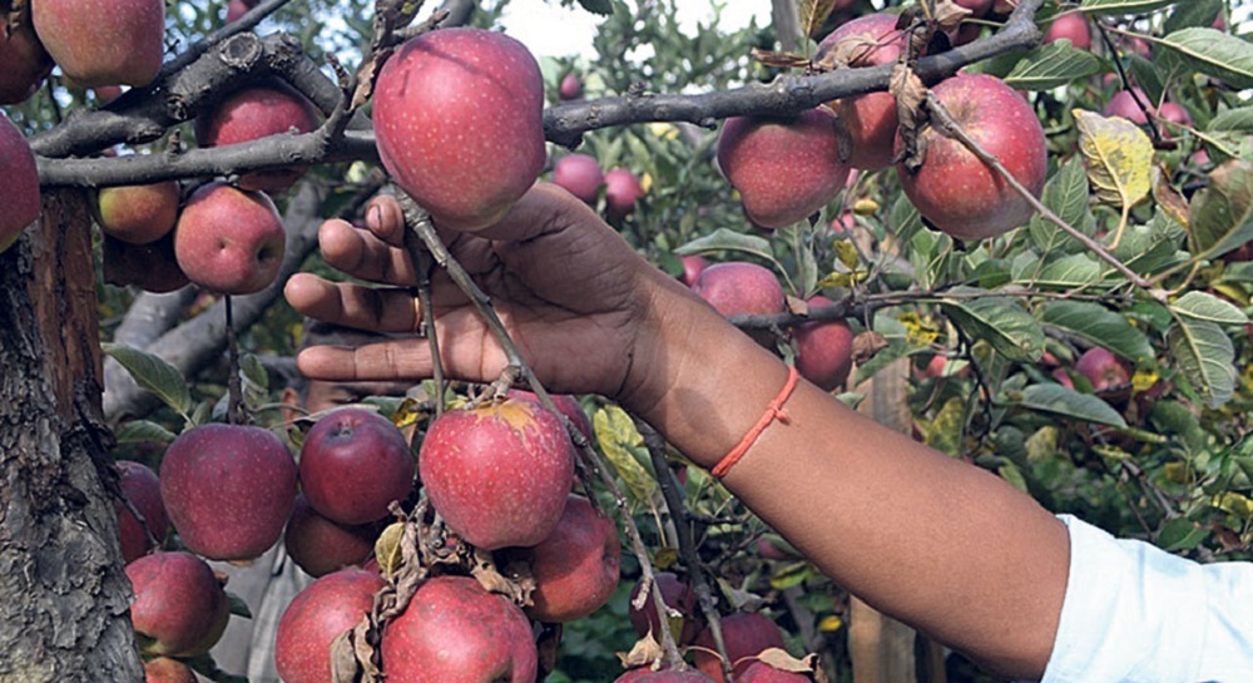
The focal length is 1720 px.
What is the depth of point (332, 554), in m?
0.82
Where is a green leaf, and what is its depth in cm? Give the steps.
Location: (1069, 405)
Edges: (1023, 394), (1125, 421)
Apparent span = sqrt((1125 - 1023)**2 + (421 - 394)**2) = 106 px
Physical span ~ 6.9 cm
Depth = focal length * physical span / apparent span = 1720 * 6.9 / 106 = 112.0 cm
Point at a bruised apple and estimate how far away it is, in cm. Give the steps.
Location: (461, 123)
Edges: (451, 30), (474, 228)
Apparent span = sqrt((474 - 451)**2 + (228 - 30)**2) = 199 px
Physical span ~ 7.6 cm
Depth = focal length * physical span / apparent span = 1720 * 7.6 / 199 = 65.7 cm
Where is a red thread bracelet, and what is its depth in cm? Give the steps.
Location: (758, 426)
Edges: (717, 478), (798, 374)
Apparent span = sqrt((798 - 717)**2 + (478 - 374)**2) = 132 px
Physical span ~ 6.6 cm
Depth = focal length * physical span / apparent span = 1720 * 6.6 / 132 = 86.0 cm
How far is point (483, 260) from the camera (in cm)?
82.1
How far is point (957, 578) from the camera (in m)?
0.87
